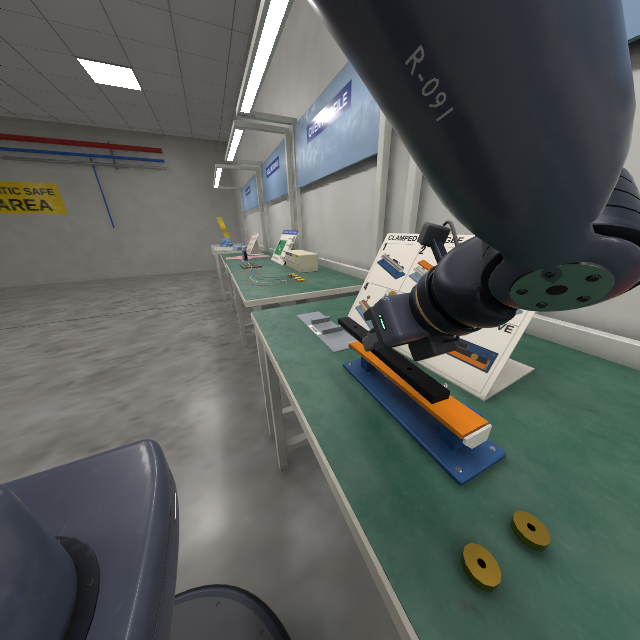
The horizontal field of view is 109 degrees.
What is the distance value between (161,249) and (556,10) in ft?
24.917

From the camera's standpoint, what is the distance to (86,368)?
203.9cm

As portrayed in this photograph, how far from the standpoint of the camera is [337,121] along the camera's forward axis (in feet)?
4.280

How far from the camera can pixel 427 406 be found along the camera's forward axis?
302 millimetres

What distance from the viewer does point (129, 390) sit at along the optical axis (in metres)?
1.749

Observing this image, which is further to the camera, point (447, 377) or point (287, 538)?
point (287, 538)

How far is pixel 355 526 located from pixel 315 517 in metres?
0.950

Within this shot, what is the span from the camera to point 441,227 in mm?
237

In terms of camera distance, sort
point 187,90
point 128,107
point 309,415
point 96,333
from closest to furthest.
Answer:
point 309,415
point 96,333
point 187,90
point 128,107

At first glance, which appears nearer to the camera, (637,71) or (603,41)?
(603,41)

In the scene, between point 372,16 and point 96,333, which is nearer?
point 372,16

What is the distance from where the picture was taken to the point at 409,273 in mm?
596

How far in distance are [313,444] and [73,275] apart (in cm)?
801.4

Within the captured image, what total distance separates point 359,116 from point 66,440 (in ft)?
7.947

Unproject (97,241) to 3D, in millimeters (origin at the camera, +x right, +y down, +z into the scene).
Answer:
(-5376, -1897, 5498)

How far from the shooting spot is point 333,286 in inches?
46.27

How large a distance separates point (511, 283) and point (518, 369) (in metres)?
0.475

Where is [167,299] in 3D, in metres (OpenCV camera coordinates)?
(-2.676, -0.360, 3.993)

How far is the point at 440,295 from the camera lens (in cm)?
18.3

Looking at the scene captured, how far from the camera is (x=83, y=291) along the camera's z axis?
15.207ft

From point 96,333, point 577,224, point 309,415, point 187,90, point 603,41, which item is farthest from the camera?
point 187,90

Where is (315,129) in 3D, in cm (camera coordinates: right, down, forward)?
(-3.1, -129.6, 154.8)

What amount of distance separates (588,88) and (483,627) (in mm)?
332
